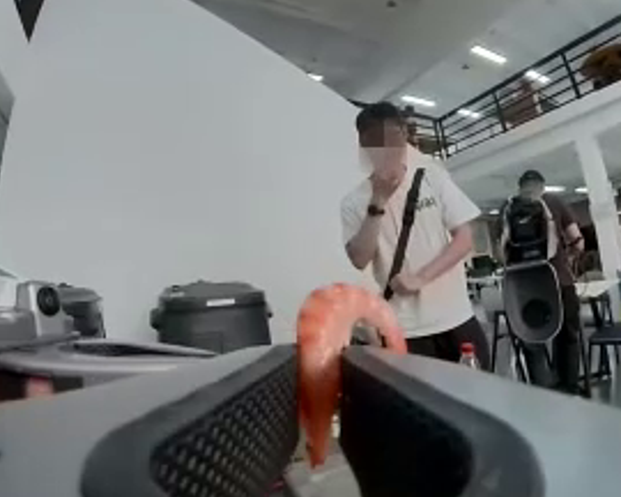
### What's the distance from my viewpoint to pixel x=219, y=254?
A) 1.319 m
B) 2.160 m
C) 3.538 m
B

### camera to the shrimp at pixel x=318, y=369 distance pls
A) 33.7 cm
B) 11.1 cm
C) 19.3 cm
B

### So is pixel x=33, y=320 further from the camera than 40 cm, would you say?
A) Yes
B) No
B

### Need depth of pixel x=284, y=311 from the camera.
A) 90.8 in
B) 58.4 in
A

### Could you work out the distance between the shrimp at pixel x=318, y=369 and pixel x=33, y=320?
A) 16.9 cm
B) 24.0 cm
A

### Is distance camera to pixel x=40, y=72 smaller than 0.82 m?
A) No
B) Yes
A

